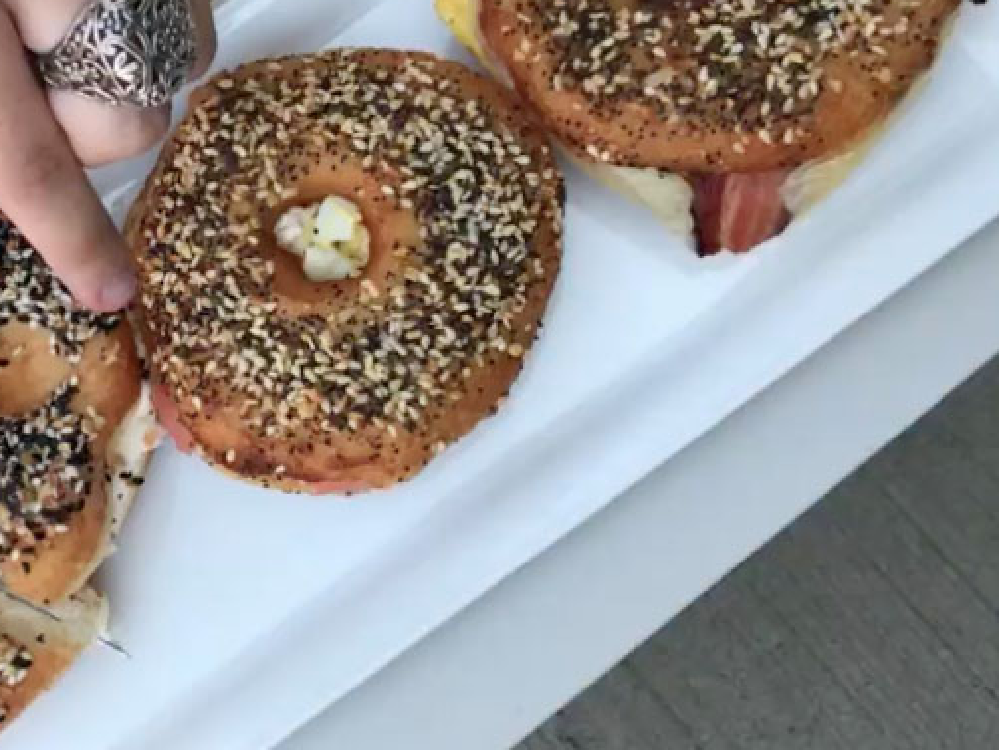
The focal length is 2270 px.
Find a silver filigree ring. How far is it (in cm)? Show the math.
Location: (127, 42)
Endpoints: (48, 90), (191, 0)
Apparent span = sqrt((191 - 48)^2 + (90 - 0)^2) = 169 px
Physical span ≈ 3.3 cm
Depth = focal length * physical span / apparent span = 2270 * 3.3 / 169 = 44.3 cm
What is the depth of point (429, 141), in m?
0.536
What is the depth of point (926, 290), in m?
0.558
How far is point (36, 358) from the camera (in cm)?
54.0
